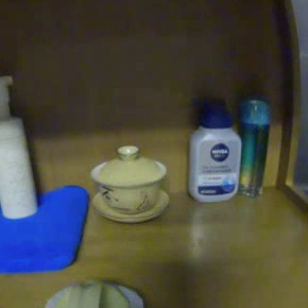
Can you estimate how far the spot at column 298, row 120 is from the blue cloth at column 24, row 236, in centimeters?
36.0 centimeters
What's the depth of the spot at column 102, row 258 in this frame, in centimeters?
30.6 centimeters
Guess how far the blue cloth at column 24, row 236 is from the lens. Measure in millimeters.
313 millimeters
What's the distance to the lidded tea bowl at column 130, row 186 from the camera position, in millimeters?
345 millimeters
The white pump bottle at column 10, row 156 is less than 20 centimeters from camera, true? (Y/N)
N
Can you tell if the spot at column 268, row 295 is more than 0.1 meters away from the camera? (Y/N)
Y
